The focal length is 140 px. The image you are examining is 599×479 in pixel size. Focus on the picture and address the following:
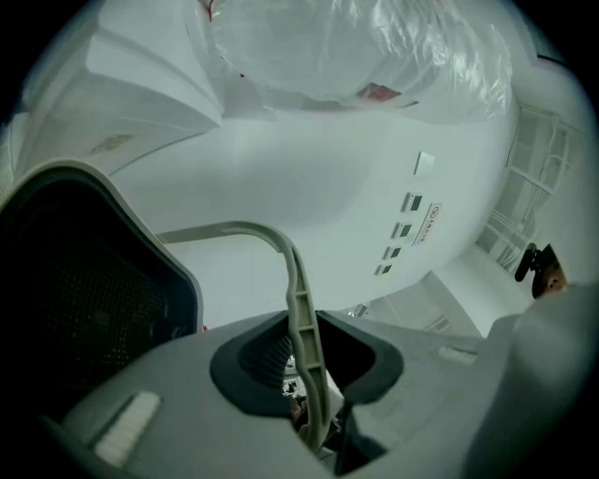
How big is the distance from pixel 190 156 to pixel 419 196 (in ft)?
2.336

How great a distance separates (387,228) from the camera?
0.482 meters

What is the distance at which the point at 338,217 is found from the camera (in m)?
0.408

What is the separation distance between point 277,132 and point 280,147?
0.105 ft

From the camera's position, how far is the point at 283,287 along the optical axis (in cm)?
55.5

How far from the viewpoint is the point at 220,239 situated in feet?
1.240

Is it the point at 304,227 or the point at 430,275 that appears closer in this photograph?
the point at 304,227

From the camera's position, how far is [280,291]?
56.7 cm

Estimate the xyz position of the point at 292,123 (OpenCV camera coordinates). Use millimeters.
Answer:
(-17, -240, 242)

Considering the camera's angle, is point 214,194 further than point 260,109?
Yes

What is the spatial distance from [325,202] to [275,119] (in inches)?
9.10

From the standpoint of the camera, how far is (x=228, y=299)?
540 mm

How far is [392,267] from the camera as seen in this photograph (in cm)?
66.0

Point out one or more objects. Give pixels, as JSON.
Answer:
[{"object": "handle", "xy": [302, 318]}]

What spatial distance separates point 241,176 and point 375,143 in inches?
13.39

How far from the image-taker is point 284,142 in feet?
0.867

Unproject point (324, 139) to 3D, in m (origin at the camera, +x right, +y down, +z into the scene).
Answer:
(0.052, -0.221, 0.274)

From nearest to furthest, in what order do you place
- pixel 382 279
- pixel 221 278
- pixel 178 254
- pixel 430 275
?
pixel 178 254
pixel 221 278
pixel 382 279
pixel 430 275
